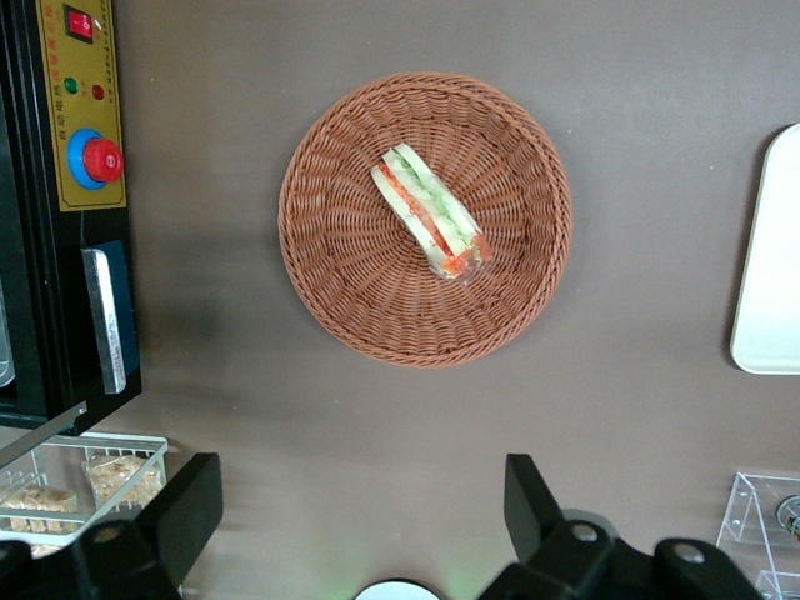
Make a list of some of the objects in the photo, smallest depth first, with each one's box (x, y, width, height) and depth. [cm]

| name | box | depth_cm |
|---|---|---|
| wrapped sandwich | [370, 144, 122, 136] | 41.2 |
| black toaster oven | [0, 0, 141, 434] | 46.8 |
| clear acrylic container | [0, 285, 15, 103] | 47.6 |
| white tray | [731, 125, 69, 250] | 53.1 |
| brown wicker basket | [279, 72, 292, 296] | 54.1 |
| packaged bread | [1, 485, 78, 50] | 57.6 |
| clear acrylic container | [716, 472, 84, 128] | 60.6 |
| packaged bread | [84, 455, 81, 51] | 62.9 |
| white wire basket | [0, 432, 169, 126] | 67.5 |

